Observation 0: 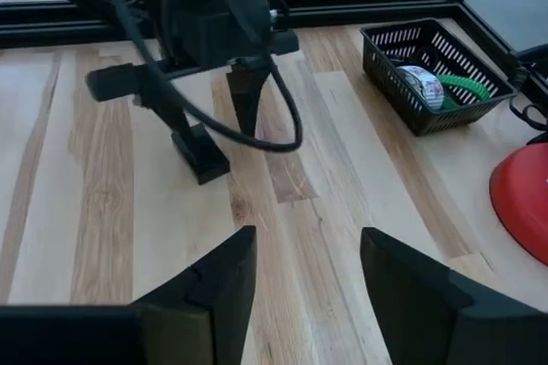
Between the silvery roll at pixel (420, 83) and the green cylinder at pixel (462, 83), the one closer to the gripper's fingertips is the silvery roll.
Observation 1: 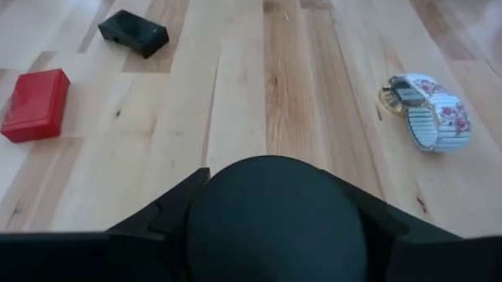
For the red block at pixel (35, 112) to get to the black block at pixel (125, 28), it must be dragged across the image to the right.
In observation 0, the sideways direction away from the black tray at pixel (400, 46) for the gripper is left.
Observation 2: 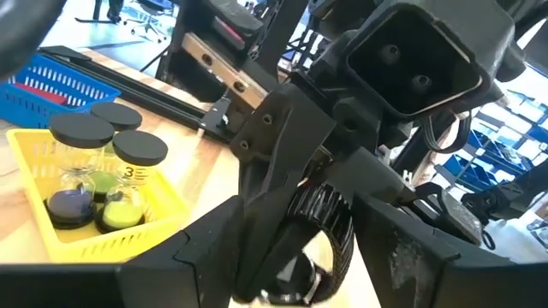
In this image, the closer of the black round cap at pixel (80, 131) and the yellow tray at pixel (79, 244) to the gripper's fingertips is the yellow tray.
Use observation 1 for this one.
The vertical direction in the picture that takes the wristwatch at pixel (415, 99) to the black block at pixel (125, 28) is up.
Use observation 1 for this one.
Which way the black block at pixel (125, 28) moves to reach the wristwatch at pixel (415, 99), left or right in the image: right.
